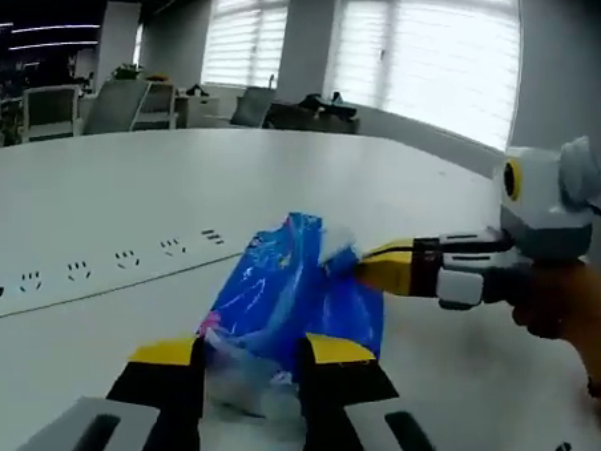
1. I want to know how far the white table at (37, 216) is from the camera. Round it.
roughly 0.20 metres
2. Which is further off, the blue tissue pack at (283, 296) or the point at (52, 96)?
the point at (52, 96)
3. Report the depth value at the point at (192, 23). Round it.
roughly 3.83 metres
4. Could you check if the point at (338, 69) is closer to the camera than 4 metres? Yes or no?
yes
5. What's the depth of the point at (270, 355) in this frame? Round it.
roughly 0.10 metres
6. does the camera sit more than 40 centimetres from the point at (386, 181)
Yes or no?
yes
